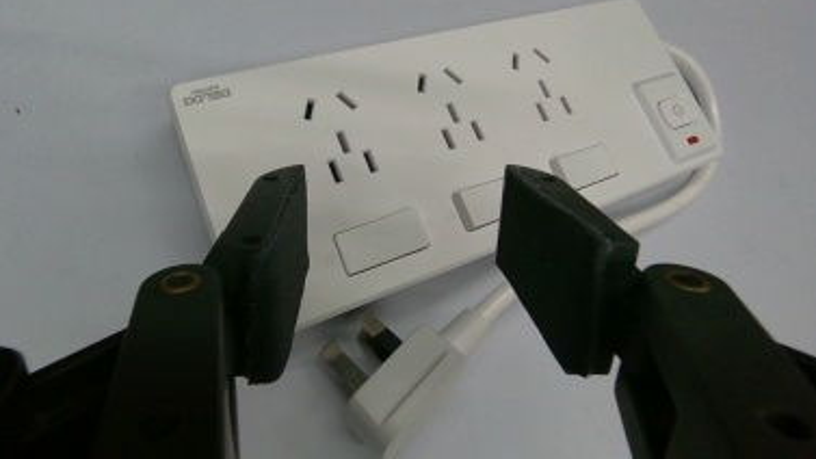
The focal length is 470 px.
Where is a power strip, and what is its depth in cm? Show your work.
Pixel: (433, 146)
Opposite edges: (420, 38), (489, 252)
Size in pixels = sqrt((489 - 420)^2 + (252 - 38)^2) = 225 px
True size: about 8.4 cm
Depth = focal length * true size / size in pixels = 470 * 8.4 / 225 = 17.5 cm
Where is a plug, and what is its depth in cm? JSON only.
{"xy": [401, 373], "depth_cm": 13.1}
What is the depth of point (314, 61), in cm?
16.3
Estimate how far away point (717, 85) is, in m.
0.249
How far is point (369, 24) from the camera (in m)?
0.203
